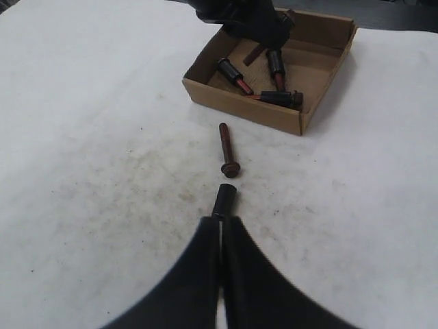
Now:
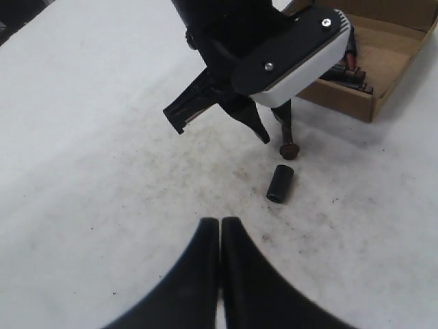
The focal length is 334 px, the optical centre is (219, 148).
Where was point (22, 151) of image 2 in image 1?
out of view
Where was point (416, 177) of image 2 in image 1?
[345, 184]
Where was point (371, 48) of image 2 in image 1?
[297, 67]
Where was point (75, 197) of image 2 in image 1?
[11, 239]
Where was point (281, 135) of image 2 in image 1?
[222, 154]
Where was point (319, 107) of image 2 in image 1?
[255, 125]
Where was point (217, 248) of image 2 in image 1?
on the gripper
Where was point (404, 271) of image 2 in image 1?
[343, 273]
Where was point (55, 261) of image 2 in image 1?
out of view
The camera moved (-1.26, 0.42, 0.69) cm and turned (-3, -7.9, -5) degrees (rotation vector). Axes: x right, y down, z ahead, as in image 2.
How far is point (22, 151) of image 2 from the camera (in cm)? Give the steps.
Match in image 1: out of view, so can't triangulate
Depth ≈ 47.1 cm
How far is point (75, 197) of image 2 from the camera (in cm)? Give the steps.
Match in image 1: (11, 239)
Lens distortion: small
Corrected for the turn = (11, 239) rotated by (3, 7.9, 5) degrees = (66, 200)
Shift in x = 66 - 75 = -9 px, too small to triangulate
Depth ≈ 39.9 cm
